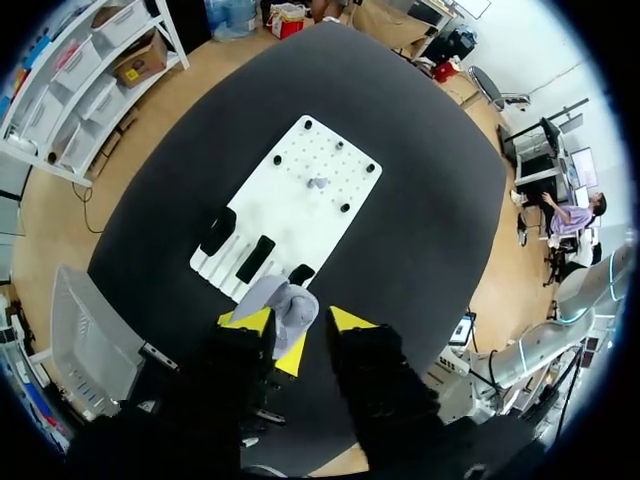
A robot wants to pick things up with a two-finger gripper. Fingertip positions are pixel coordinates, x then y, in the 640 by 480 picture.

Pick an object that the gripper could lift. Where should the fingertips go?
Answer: [[314, 199], [317, 175]]

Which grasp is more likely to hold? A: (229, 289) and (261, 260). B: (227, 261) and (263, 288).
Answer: B

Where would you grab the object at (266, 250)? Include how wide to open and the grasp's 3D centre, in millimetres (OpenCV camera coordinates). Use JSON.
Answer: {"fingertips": [[243, 249], [269, 268]], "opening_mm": 43, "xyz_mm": [-68, 35, 276]}

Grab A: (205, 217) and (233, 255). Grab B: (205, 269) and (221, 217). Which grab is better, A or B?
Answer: A

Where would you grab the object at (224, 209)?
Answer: [[209, 221], [235, 244]]

